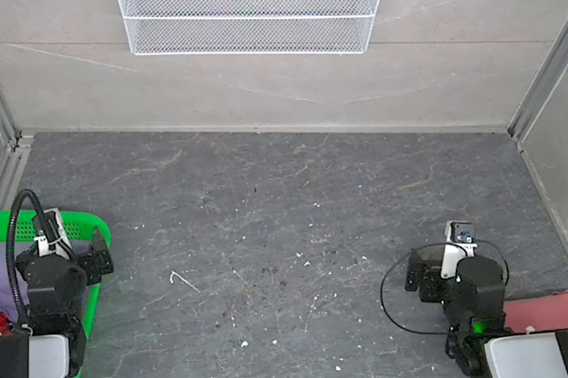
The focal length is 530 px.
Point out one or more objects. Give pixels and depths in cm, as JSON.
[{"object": "white wire mesh shelf", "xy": [285, 10], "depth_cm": 89.9}]
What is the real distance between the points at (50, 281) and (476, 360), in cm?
57.2
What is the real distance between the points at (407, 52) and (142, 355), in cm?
78.4
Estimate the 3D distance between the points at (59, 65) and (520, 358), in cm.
98.3
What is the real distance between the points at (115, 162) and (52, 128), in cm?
20.7
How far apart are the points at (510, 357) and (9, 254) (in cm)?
63.3
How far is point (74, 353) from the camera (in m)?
0.715
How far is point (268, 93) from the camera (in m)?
1.188
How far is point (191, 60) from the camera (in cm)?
112.3
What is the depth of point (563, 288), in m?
0.970
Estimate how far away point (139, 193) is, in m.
1.119
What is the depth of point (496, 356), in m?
0.671
